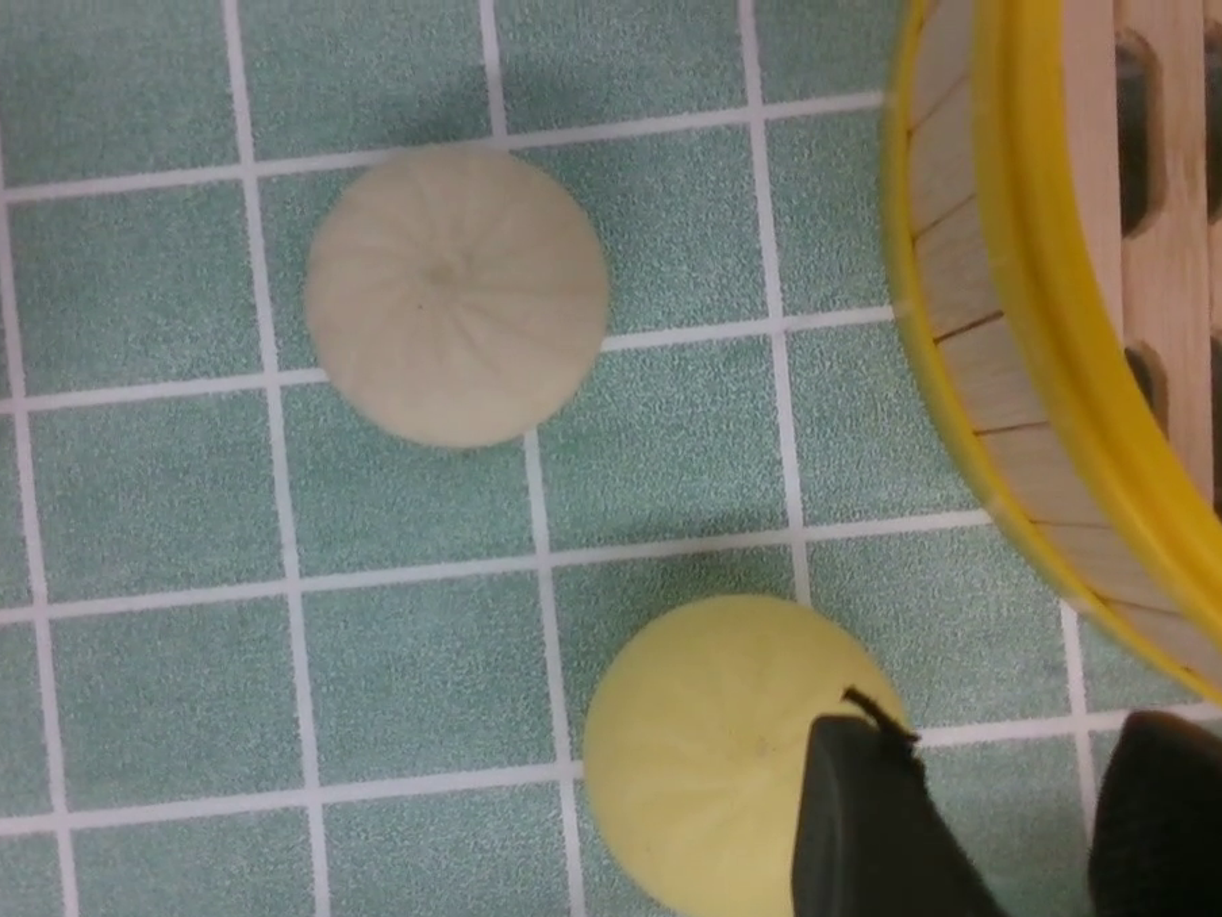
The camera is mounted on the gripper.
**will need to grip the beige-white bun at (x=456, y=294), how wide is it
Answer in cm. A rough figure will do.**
5 cm.

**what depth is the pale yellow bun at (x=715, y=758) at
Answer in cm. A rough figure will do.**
19 cm.

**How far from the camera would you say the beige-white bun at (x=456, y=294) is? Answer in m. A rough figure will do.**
0.19 m.

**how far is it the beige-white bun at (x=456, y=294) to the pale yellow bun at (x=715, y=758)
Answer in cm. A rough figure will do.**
8 cm.

